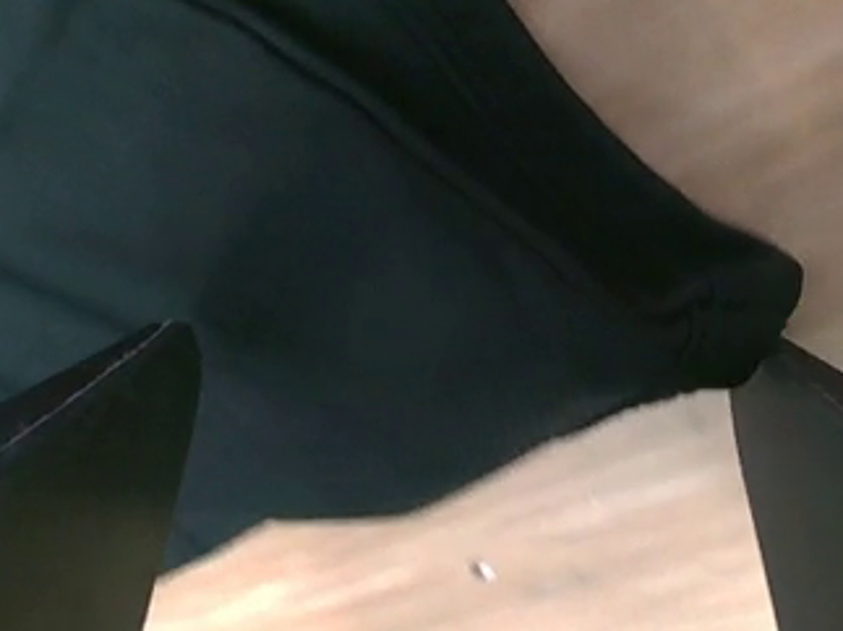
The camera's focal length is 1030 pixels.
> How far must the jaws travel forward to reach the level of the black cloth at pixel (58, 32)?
Roughly 5 cm
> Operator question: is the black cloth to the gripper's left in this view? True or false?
True
